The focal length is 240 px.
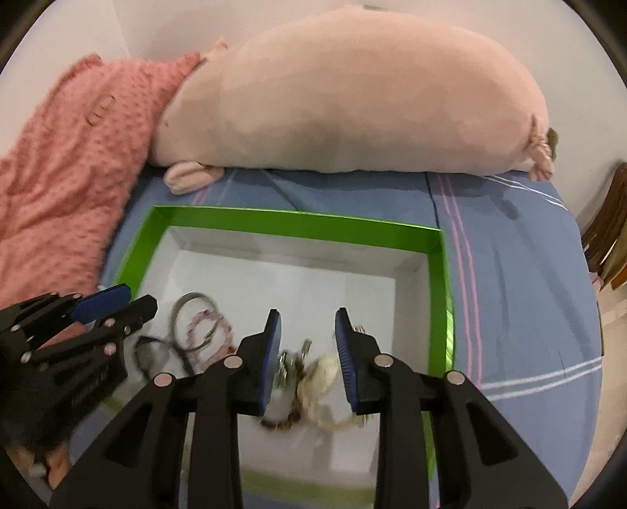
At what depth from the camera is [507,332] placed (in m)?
0.185

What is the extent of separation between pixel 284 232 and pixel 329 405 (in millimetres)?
156

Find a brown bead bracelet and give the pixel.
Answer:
(279, 423)

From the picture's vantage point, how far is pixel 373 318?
0.213m

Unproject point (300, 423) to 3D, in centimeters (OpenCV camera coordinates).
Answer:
(-0.8, 14.4, 16.9)

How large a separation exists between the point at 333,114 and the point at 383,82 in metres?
0.067

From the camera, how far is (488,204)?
10.66 inches

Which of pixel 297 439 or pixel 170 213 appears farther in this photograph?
pixel 170 213

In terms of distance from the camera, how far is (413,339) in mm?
189

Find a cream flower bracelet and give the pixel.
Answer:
(319, 372)

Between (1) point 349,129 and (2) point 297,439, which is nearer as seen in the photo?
(2) point 297,439

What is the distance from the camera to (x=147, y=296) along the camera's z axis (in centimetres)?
14.1

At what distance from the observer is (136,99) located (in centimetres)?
24.1

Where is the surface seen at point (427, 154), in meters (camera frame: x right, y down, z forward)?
(0.136, -0.117, 0.239)

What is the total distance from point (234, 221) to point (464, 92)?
0.923 feet

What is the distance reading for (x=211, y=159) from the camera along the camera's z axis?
29.5cm

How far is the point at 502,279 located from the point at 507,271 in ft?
0.050

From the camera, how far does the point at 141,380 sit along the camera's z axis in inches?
7.46

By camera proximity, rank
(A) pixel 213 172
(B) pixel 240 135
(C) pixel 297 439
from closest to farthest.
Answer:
(C) pixel 297 439, (B) pixel 240 135, (A) pixel 213 172
